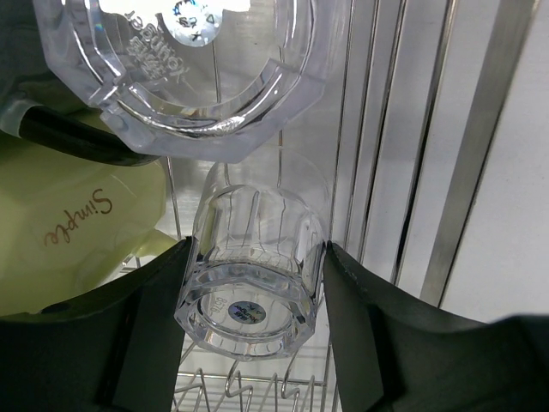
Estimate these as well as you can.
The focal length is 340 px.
For this image, is point (429, 187) less than 10 cm away from the camera? (yes/no)
no
Please tell me whether point (442, 27) or point (430, 214) is farther from the camera.
Point (430, 214) is deeper.
Tell me whether point (492, 123) is closer to the camera than point (241, 349). (yes/no)
no
